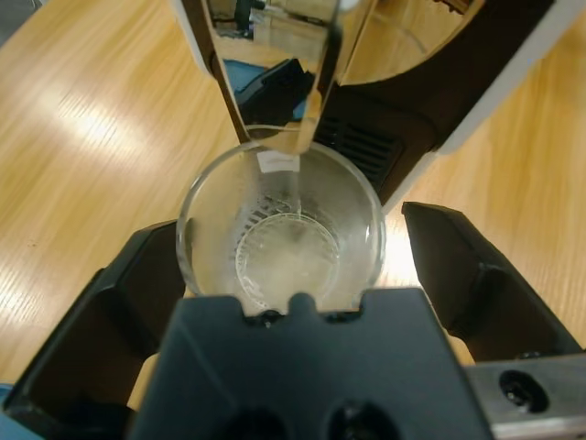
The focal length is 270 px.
1. Depth of point <392, 166> from the viewer? A rough figure will do.
11 cm.
2. In the actual world, point <135, 264> is how far from point <504, 60>? A rough figure will do.
11 cm.
3. Checking: how far is point <504, 60> from my camera right now? A rough figure will do.
6 cm.
4. depth from camera for point <135, 264>
A rough figure will do.
8 cm.
5. How far off is point <136, 73> from whoever took this picture? A rough figure will do.
25 cm.
